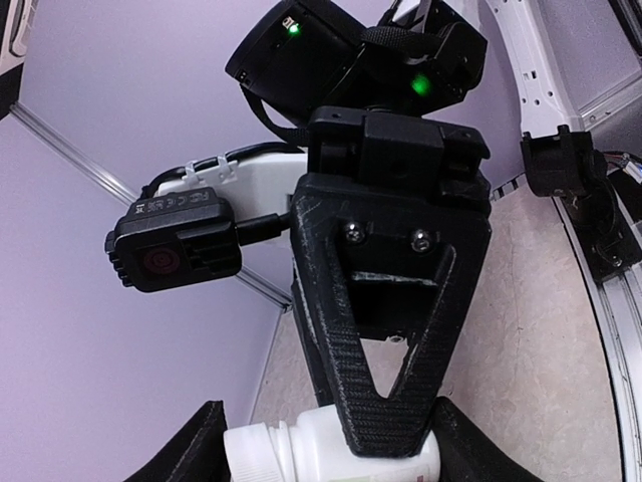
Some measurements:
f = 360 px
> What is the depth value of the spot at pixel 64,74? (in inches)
That's 22.8in.
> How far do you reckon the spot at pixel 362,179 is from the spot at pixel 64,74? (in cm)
The distance is about 82.4cm.
